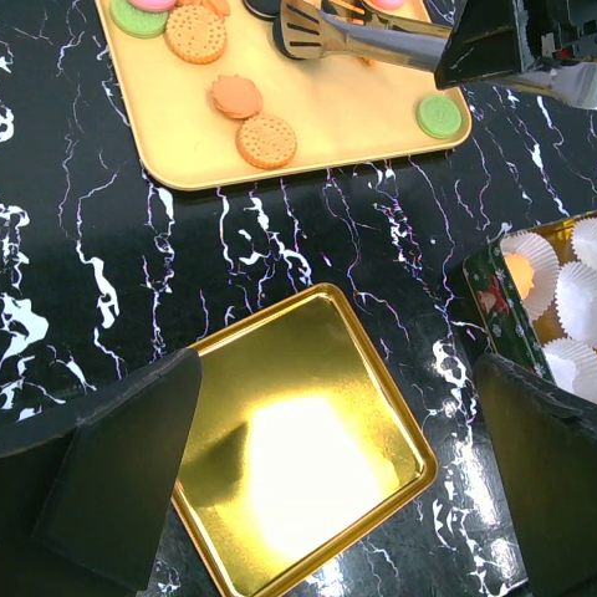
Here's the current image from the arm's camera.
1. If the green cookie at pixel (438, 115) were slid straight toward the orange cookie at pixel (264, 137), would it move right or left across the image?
left
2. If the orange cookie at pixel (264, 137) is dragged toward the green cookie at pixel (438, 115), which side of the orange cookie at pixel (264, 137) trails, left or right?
left
